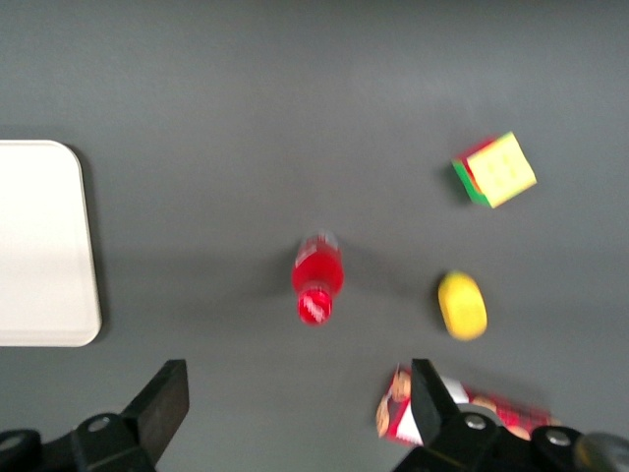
| deeper object, the spot at pixel (99, 156) vs the spot at pixel (428, 437) | the spot at pixel (99, 156) |
| the spot at pixel (585, 186) range from camera | 18 inches |
| the spot at pixel (595, 360) camera range | 20 inches |
| spatial distance the spot at pixel (497, 182) to the spot at pixel (56, 281) | 22 inches |
